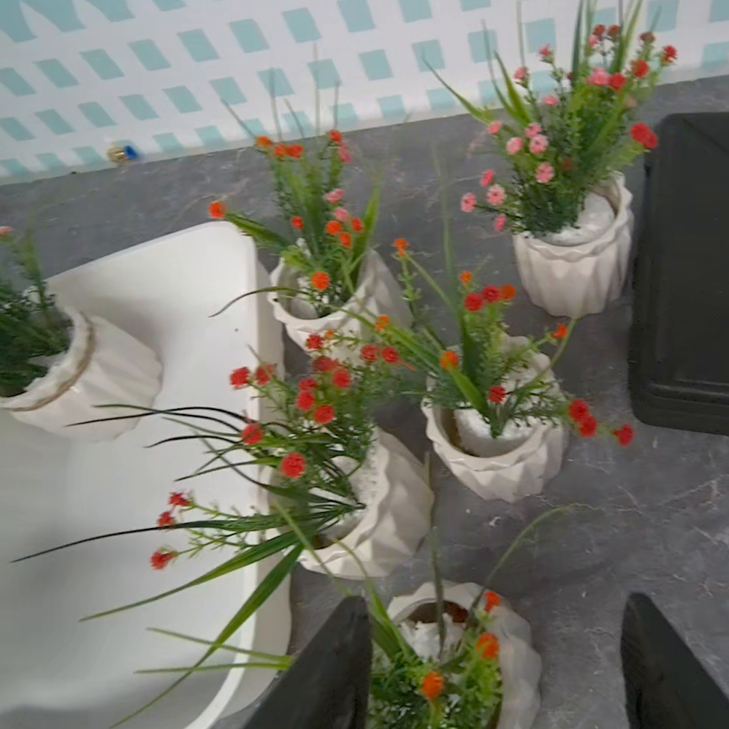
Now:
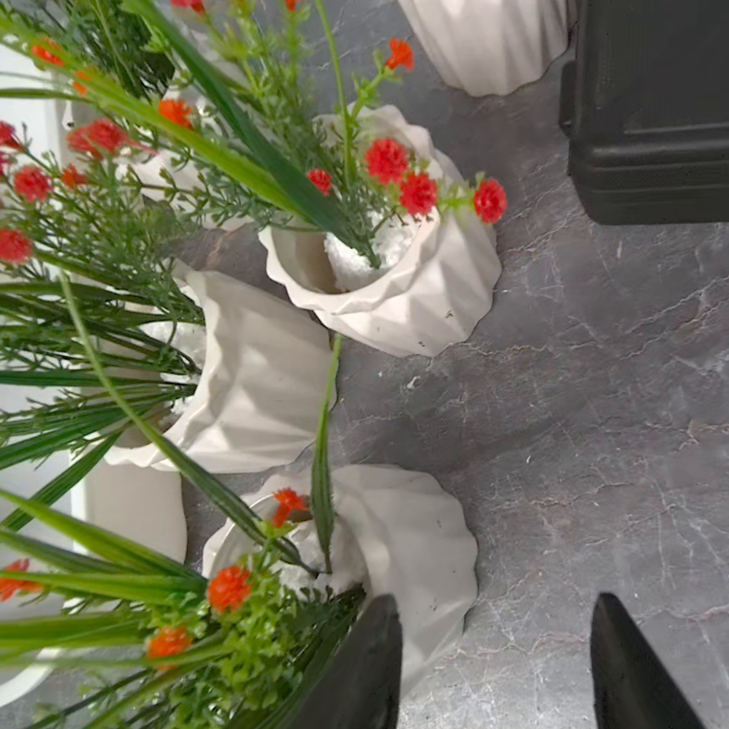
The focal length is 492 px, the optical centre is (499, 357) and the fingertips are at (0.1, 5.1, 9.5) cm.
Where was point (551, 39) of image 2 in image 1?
[612, 291]
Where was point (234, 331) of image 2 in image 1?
[393, 471]
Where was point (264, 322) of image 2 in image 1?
[407, 465]
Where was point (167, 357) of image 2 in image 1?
[343, 483]
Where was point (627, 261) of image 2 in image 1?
[661, 452]
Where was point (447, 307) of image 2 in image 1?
[541, 471]
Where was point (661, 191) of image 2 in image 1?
[692, 415]
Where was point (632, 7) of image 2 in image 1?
[679, 302]
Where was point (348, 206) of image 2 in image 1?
[497, 401]
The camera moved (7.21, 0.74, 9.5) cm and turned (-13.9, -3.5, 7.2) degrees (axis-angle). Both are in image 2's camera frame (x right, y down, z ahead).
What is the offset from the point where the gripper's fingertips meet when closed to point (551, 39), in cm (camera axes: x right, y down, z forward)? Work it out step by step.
Same point in image 1: (612, 291)
Lens distortion: small, but non-square pixels can throw off triangulation
Depth ~ 26.1 cm
Right of the camera ~ 2.8 cm
Down from the camera ~ -15.8 cm
Offset = (right, down, depth) - fingertips = (2.8, -15.8, 26.1) - (0.1, 5.1, 9.5) = (2.7, -20.9, 16.6) cm
Between the fingers? no
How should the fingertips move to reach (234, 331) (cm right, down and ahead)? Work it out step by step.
Same point in image 1: (393, 471)
Lens distortion: small
Without the rotation = (393, 471) rotated by (13.9, 3.5, -7.2) degrees = (434, 359)
Disparity in x = 434 - 234 = 200 px
Pixels from centre = 434 - 499 = -65 px
Depth = (focal length * move right - pixels from centre * move ahead) / disparity = (492 * 7.21 - (-65) * 9.5) / 200 = (3547.32 - (-617.5)) / 200 = 4164.82 / 200 = 20.8 cm
Right of the camera = (x - centre x) * depth / focal length = (234 - 499) * 20.8 / 492 = -11.2 cm
Down from the camera = (y - centre y) * depth / focal length = (331 - 357) * 20.8 / 492 = -1.1 cm
Offset = (right, down, depth) - fingertips = (-11.2, -1.1, 20.8) - (0.1, 5.1, 9.5) = (-11.3, -6.2, 11.3) cm
Between the fingers? no
